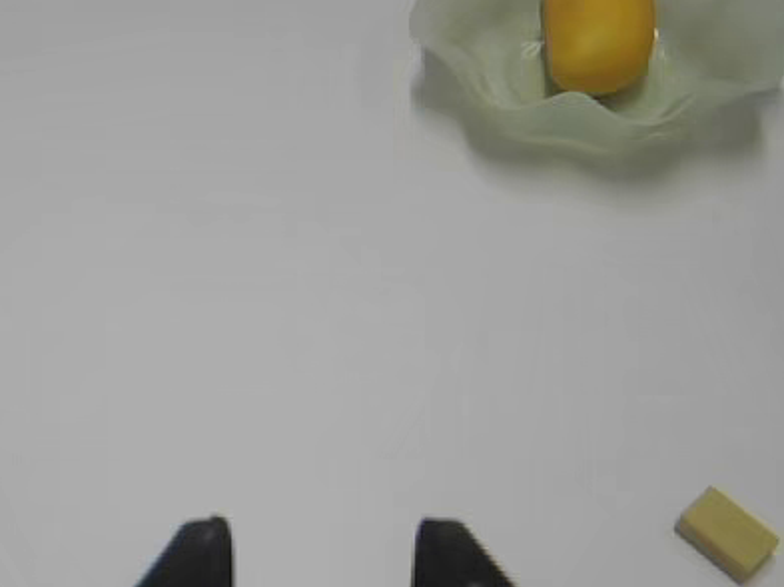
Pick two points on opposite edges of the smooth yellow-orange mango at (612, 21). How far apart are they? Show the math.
Physical size ≈ 6.0 cm
Opposite edges: (546, 28), (655, 18)
Size in the image = √((655 - 546)² + (28 - 18)²) = 109 px
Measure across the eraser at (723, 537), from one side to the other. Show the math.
Physical size ≈ 2.3 cm
Opposite edges: (709, 556), (745, 511)
Size in the image = √((745 - 709)² + (556 - 511)²) = 58 px
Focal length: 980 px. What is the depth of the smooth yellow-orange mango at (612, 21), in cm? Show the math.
Distance = focal length · physical size / size in the image = 980 · 6.0 / 109 = 53.9 cm
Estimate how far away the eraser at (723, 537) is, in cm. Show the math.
Distance = focal length · physical size / size in the image = 980 · 2.3 / 58 = 38.9 cm
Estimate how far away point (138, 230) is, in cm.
51.1
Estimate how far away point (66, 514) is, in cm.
40.1
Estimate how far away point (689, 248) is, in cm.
49.7
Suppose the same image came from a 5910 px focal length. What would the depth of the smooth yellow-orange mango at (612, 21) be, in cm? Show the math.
Distance = focal length · physical size / size in the image = 5910 · 6.0 / 109 = 325.3 cm
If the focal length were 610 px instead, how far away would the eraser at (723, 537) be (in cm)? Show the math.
Distance = focal length · physical size / size in the image = 610 · 2.3 / 58 = 24.2 cm
